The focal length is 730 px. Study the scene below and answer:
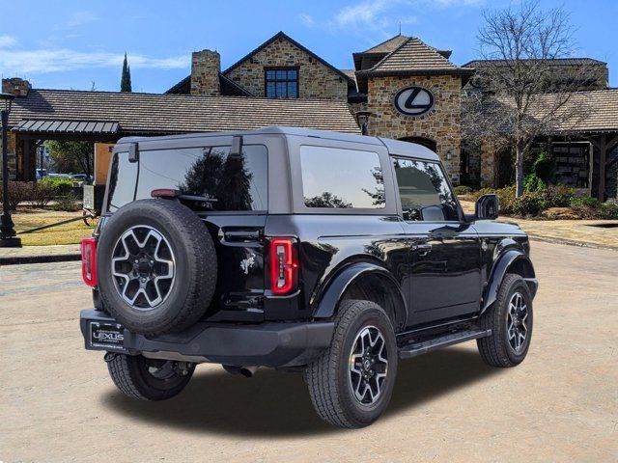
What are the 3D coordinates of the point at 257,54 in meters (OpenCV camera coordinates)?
(-3.23, -11.08, 45.44)

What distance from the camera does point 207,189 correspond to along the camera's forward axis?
186 inches

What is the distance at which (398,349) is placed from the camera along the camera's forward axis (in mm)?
5133

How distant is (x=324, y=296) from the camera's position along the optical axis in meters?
4.48

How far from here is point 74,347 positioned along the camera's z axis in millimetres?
7254

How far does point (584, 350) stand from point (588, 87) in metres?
45.4

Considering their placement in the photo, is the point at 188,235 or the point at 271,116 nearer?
the point at 188,235

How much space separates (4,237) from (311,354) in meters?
15.7

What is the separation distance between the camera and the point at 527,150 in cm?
3788

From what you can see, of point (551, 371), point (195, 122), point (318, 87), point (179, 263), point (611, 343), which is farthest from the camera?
point (318, 87)

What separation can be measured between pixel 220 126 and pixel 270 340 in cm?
3401

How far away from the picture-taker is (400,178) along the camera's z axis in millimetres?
5645

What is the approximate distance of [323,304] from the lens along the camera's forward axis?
4.46 meters

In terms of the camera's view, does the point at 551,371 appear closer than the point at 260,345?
No

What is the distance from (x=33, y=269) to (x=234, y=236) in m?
11.0

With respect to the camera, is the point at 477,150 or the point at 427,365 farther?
the point at 477,150

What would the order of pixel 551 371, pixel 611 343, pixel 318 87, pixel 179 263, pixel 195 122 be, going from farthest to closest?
pixel 318 87
pixel 195 122
pixel 611 343
pixel 551 371
pixel 179 263

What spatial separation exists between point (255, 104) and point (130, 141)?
35.6m

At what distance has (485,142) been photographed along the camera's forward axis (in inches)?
1563

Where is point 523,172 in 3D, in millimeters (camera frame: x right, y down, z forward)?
(11504, -3180, 38906)

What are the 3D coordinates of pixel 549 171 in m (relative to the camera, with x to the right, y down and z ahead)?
(12.59, -3.15, 37.97)

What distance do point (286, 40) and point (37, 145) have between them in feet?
55.6

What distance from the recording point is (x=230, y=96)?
40.8 meters
